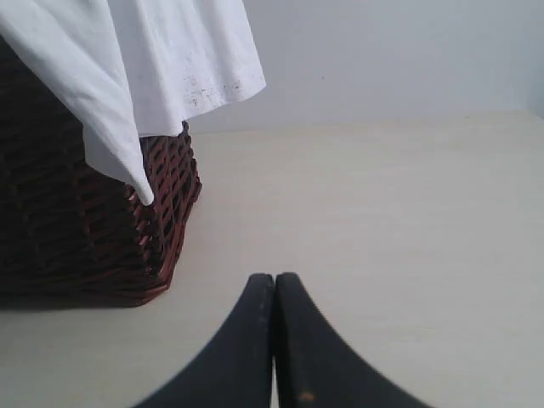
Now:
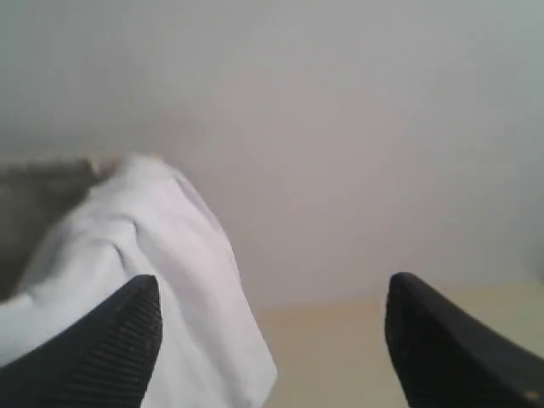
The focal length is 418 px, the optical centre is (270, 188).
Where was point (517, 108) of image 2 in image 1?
out of view
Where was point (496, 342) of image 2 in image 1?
on the gripper
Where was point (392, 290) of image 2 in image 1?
on the gripper
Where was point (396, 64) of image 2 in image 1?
out of view
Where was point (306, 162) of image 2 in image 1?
out of view
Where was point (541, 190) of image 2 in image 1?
out of view
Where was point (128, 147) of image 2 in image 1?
out of view
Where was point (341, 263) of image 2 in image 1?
[335, 69]
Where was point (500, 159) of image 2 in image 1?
out of view
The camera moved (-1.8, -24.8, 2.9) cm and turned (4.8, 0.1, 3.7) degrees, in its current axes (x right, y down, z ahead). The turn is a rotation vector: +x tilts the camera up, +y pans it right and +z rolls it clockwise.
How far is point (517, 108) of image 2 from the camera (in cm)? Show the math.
Same point in image 1: out of view, so can't triangulate
Depth by eye ≈ 50.7 cm
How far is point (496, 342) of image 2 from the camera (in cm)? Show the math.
Same point in image 1: it moves with the camera, so can't triangulate
Depth by eye ≈ 8.1 cm
